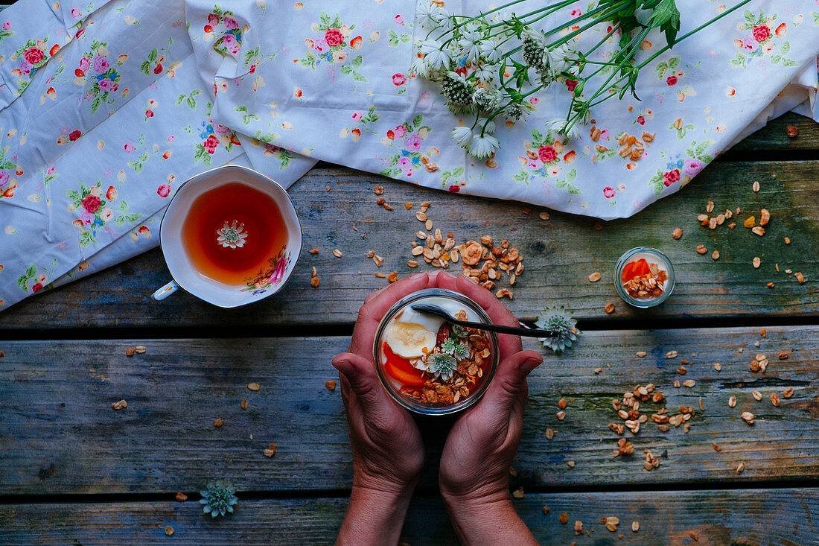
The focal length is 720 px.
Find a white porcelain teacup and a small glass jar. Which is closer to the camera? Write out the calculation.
White porcelain teacup: at (229, 237), depth ≈ 51.8 cm
Small glass jar: at (473, 316), depth ≈ 46.6 cm
Depths: 46.6 < 51.8
Answer: small glass jar
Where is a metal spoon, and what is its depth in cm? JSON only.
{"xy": [482, 325], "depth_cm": 44.7}
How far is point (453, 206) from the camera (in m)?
0.55
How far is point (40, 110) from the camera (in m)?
0.53
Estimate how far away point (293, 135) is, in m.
0.53
